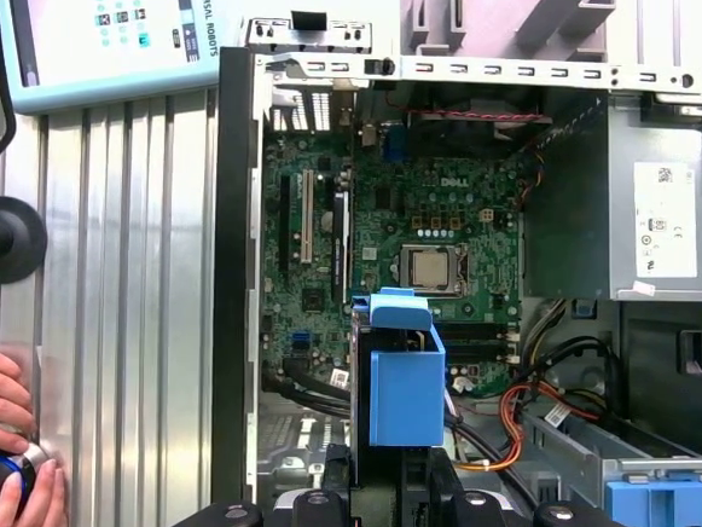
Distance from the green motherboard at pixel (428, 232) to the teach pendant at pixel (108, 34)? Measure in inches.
13.7
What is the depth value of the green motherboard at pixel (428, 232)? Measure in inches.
17.6
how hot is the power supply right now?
Can't tell from a photo.
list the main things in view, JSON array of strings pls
["open computer case", "green motherboard", "processor", "power supply", "cables", "blue plastic bracket", "gripper", "teach pendant", "ridged metal table", "person's hand"]
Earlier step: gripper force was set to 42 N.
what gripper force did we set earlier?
The gripper force was set to 42 N.
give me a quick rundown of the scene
An open desktop computer lies on a ridged metal surface, with its green motherboard, power supply and cabling exposed. A gripper at the bottom is in front of it with a blue plastic part between its jaws. A teach pendant sits at the top left, and a person's hand is at the lower left.
